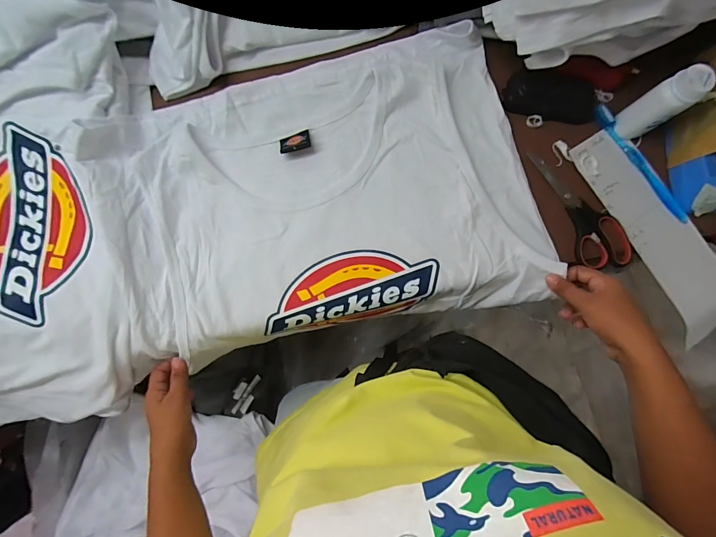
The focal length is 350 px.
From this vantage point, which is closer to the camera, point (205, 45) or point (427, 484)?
point (427, 484)

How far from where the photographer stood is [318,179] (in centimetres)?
45.9

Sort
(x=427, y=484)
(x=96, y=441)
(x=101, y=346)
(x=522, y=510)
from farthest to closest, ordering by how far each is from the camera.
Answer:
(x=96, y=441), (x=101, y=346), (x=427, y=484), (x=522, y=510)

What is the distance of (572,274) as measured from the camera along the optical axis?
0.430 meters

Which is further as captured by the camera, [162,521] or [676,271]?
[676,271]

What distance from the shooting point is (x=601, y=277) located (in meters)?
0.404

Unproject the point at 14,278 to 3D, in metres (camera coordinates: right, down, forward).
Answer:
(-0.406, 0.012, 0.418)

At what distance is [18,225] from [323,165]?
0.388m

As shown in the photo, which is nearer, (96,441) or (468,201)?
(468,201)

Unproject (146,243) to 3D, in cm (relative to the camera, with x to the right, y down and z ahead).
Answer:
(-26.6, -3.1, 44.6)

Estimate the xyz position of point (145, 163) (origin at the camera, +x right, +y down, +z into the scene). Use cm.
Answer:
(-27.3, -13.5, 45.5)

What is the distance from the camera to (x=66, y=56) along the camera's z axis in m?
0.403

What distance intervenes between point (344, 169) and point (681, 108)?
38.4 cm

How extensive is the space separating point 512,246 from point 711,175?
23.6cm

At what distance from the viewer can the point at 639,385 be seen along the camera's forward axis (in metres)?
0.345

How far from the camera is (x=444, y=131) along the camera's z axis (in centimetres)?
46.3

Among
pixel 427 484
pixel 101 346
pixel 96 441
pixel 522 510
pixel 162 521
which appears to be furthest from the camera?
pixel 96 441

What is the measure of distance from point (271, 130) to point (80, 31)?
0.232 meters

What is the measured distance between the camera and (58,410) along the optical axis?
17.50 inches

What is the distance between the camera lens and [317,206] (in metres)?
0.455

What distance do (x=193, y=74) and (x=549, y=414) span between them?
57.2cm

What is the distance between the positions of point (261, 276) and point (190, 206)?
0.133 m

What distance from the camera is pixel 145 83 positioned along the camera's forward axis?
18.74 inches
